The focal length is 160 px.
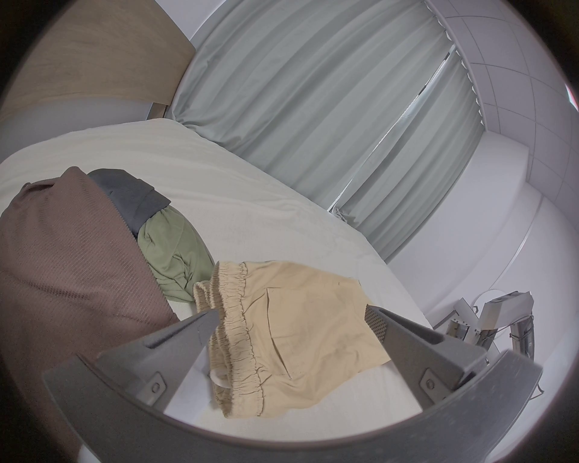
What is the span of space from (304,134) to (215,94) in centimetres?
63.2

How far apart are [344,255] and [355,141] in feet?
3.001

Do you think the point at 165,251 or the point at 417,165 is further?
the point at 417,165

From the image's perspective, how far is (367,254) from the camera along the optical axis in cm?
98.4

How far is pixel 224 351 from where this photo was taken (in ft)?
0.391

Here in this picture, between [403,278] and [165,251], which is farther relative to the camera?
[403,278]

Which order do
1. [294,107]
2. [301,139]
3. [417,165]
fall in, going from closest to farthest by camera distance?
[294,107] → [301,139] → [417,165]

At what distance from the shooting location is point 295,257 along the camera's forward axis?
0.401m

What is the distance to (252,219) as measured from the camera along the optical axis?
414 mm

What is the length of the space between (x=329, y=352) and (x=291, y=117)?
1.156 metres

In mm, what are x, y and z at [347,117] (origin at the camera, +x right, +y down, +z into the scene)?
(412, -814, 922)

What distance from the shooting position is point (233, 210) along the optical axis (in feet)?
1.257

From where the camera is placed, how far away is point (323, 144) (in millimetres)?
1024

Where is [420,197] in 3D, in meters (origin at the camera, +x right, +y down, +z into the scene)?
(1.520, -0.401, 1.461)

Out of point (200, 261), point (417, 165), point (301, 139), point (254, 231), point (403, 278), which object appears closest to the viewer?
point (200, 261)

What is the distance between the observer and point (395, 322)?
0.206ft

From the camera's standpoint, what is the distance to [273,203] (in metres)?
0.625

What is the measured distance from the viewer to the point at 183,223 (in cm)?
20.3

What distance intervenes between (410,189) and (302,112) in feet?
4.531

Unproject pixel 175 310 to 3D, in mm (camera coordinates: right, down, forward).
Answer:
(-130, 89, 141)

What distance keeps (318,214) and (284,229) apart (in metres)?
0.562

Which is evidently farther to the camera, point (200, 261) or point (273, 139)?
point (273, 139)

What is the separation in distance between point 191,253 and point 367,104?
1.373 m
